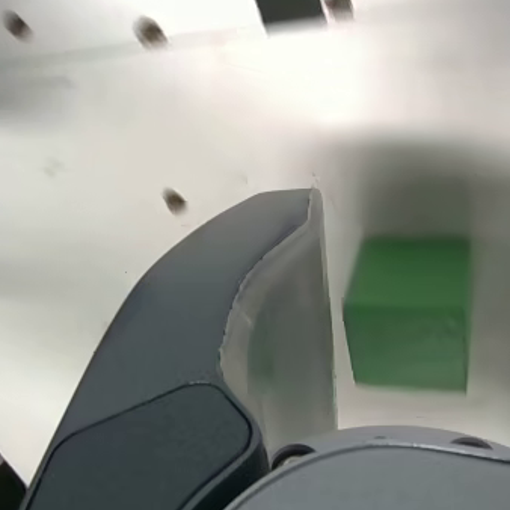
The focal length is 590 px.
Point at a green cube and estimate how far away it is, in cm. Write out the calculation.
Pixel: (408, 298)
Edge pixels: (407, 239), (407, 387)
Size in the image = 387 − 239 = 148 px
Real size ≈ 5.2 cm
Depth = focal length × real size / size in the image = 590 × 5.2 / 148 = 20.7 cm
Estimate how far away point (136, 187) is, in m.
0.23
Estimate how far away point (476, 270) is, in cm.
21.9
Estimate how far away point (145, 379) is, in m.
0.08
